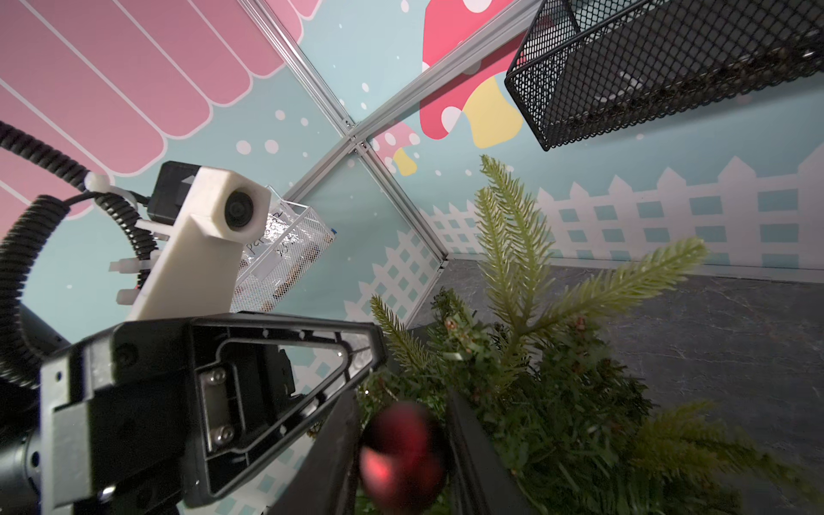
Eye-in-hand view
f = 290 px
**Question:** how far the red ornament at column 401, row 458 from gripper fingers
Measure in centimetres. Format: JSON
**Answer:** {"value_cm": 2.5}

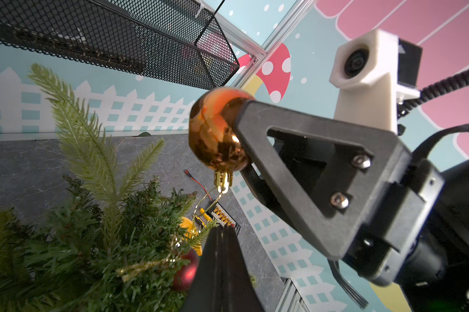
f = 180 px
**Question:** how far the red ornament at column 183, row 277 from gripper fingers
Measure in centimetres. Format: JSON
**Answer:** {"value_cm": 4.7}

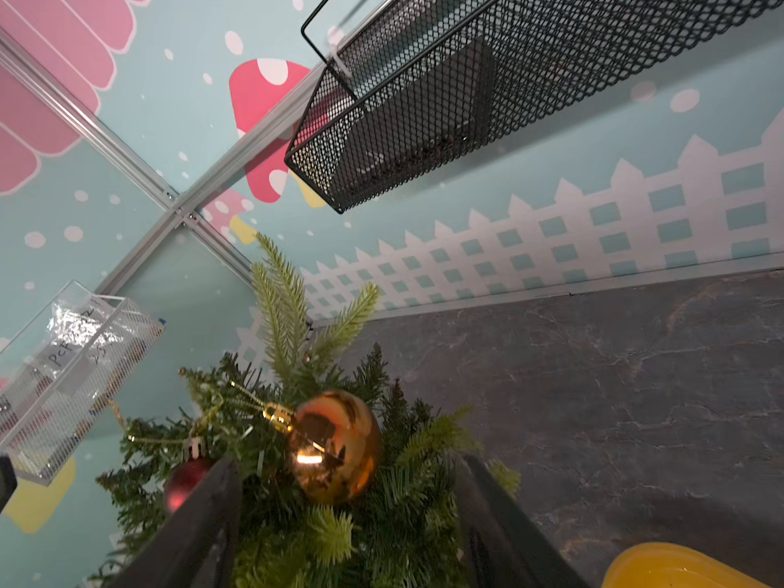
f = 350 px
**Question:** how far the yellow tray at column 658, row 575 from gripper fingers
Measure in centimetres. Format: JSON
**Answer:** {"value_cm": 33.3}

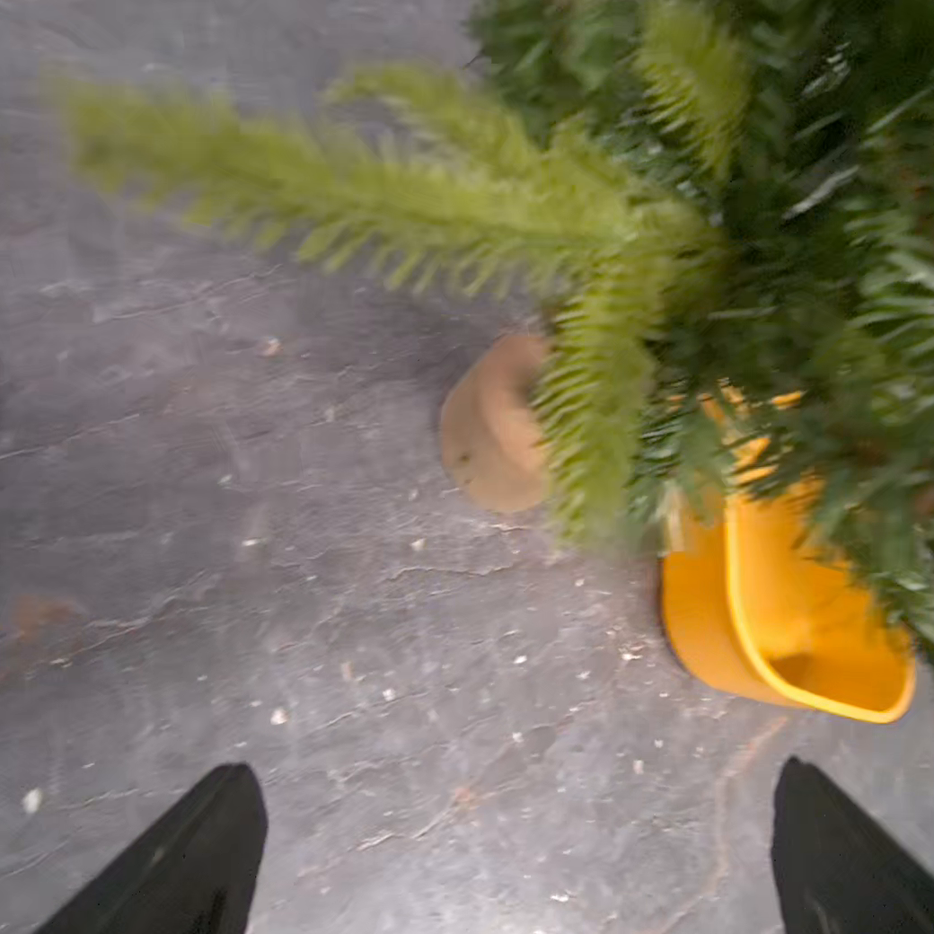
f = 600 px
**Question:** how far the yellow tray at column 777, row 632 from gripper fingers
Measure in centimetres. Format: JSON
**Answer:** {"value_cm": 37.9}

